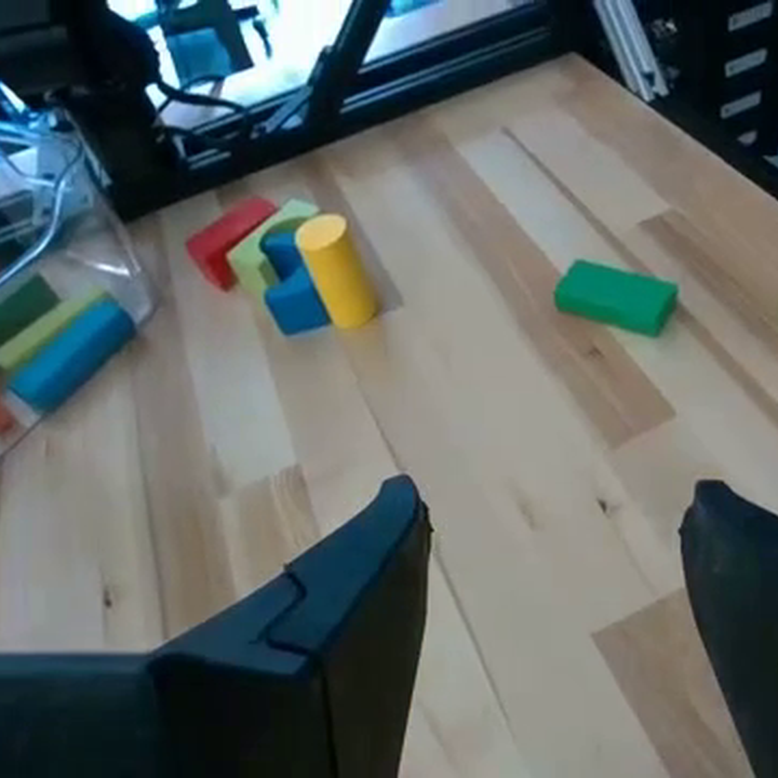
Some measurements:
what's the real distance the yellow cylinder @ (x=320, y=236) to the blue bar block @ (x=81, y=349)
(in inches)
6.6 in.
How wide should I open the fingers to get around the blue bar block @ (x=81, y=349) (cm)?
3.0 cm.
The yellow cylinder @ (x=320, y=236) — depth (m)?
0.376 m.
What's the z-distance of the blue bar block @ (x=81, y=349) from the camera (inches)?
16.3 in.
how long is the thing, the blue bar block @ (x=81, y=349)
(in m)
0.076 m.
